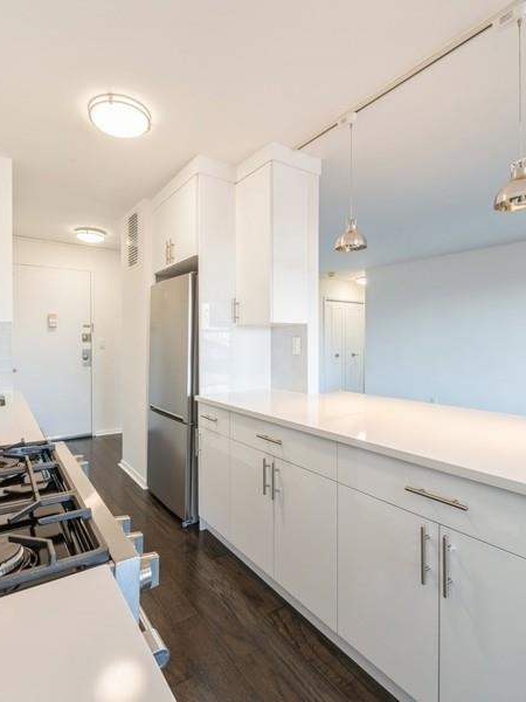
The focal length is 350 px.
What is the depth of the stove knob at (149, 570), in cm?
62.2
